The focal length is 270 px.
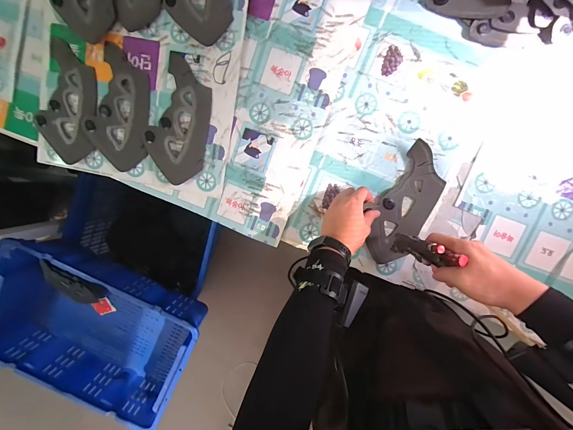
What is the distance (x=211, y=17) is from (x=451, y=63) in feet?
1.420

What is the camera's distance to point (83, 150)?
0.553 metres

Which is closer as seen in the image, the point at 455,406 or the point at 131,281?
the point at 455,406

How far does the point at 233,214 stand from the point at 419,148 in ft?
1.204

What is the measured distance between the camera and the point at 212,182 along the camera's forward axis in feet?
1.760

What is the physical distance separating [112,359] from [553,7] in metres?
1.549

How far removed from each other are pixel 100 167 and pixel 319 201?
1.492ft

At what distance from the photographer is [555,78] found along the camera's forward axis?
0.467 meters

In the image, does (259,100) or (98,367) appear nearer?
(259,100)

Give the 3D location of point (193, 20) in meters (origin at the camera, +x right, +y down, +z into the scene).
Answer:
(-0.168, -0.352, 0.486)

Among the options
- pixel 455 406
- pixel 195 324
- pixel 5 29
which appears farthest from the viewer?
pixel 195 324

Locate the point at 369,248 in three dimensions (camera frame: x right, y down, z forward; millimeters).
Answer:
(162, 66, 525)

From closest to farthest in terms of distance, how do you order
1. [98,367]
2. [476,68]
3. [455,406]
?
1. [455,406]
2. [476,68]
3. [98,367]

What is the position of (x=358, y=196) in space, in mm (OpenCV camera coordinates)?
(123, -32, 460)

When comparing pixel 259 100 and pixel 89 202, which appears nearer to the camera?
pixel 259 100

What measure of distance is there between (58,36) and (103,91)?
0.133 m

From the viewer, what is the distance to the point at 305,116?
498 millimetres

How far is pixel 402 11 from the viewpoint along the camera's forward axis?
1.534 feet

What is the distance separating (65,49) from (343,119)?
1.843 ft

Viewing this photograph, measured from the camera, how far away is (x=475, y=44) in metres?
0.465

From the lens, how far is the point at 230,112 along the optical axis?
0.514m

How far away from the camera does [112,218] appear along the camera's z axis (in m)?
1.191

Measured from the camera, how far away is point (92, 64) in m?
0.528
